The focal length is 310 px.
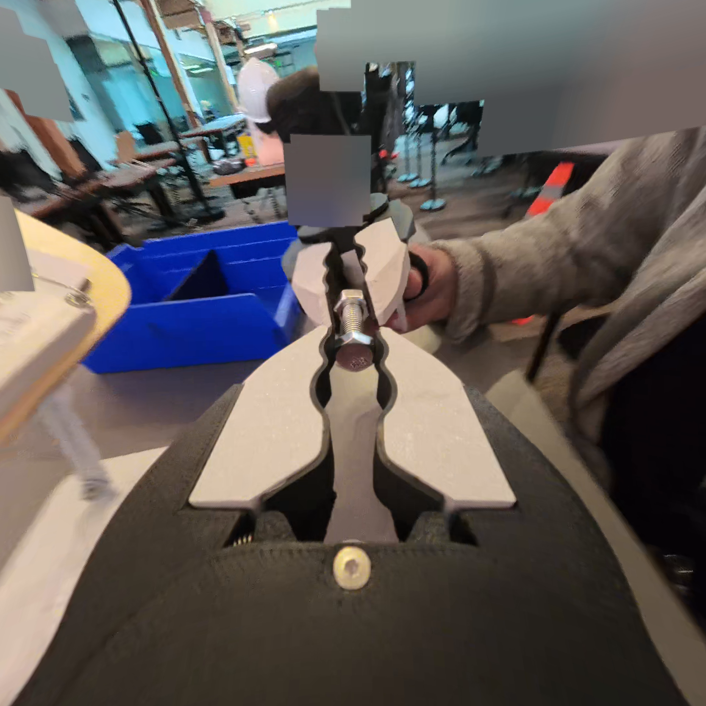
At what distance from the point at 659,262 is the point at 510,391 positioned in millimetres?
152

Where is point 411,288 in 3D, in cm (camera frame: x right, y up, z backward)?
(3.9, 4.4, -20.9)

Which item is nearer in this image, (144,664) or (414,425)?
(144,664)

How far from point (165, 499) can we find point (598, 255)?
1.368ft

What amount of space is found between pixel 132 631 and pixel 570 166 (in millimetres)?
1721

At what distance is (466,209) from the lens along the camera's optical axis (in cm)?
285.1

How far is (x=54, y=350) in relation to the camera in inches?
6.19

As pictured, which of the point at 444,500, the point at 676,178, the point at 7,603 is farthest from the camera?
the point at 676,178

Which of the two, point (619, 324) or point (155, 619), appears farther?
point (619, 324)

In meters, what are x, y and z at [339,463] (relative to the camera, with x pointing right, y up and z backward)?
(-0.012, -0.099, -0.271)

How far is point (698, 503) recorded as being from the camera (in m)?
0.198

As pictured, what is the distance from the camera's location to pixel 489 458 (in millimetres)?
71

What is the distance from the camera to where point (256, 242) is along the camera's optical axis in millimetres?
488

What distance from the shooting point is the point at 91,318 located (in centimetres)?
18.3

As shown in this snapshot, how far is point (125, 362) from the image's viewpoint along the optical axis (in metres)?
0.396

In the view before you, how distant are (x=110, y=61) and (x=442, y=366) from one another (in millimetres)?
7843

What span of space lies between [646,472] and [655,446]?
0.070 ft

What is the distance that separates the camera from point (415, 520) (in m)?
0.070

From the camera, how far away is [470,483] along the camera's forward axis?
6.5 centimetres

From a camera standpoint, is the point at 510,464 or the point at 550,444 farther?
the point at 550,444

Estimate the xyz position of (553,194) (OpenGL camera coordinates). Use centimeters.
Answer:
(84.8, 66.8, -129.9)

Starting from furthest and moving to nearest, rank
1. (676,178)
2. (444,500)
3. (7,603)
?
1. (676,178)
2. (7,603)
3. (444,500)

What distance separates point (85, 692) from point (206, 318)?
334 millimetres
